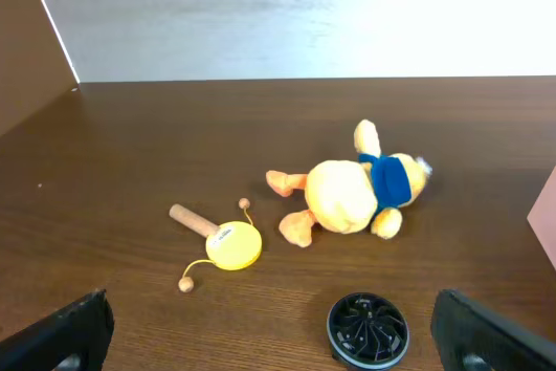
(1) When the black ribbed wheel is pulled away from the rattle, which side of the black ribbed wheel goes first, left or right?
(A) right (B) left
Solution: A
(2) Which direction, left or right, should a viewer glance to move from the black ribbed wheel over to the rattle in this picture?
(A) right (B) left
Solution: B
